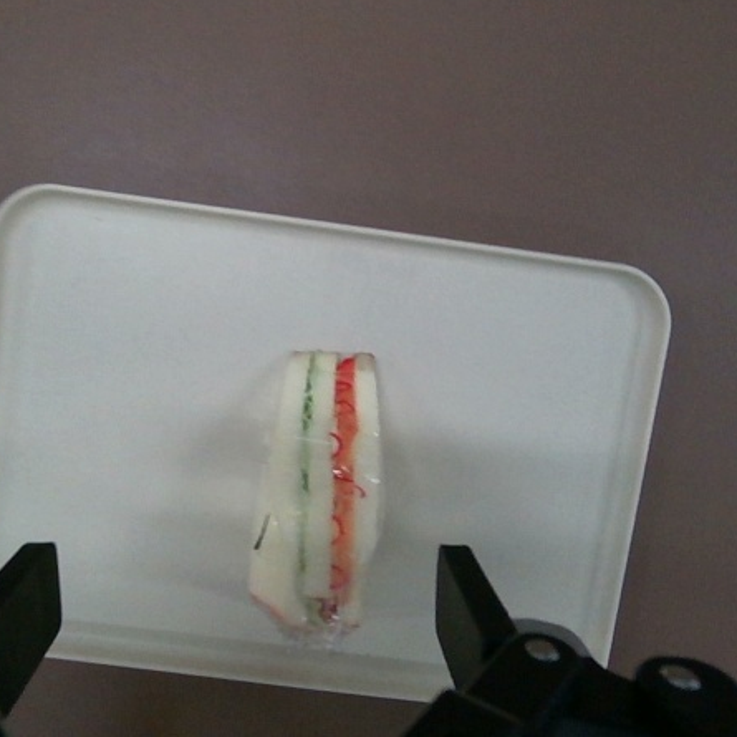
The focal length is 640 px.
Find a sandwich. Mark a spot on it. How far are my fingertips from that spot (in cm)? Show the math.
Where the fingertips would meet: pixel (253, 554), depth: about 16.3 cm
Sandwich: pixel (322, 497), depth: about 29.5 cm
Forward = object depth - fingertip depth = 29.5 - 16.3 = 13.2 cm
Right of the fingertips: about 2.2 cm
Down from the fingertips: about 1.6 cm
Straight-line distance = sqrt(forward^2 + right^2 + down^2) = sqrt(13.2^2 + 2.2^2 + 1.6^2) = 13.5 cm
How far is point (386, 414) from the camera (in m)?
0.366
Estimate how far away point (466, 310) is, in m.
0.362
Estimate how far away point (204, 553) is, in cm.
37.1
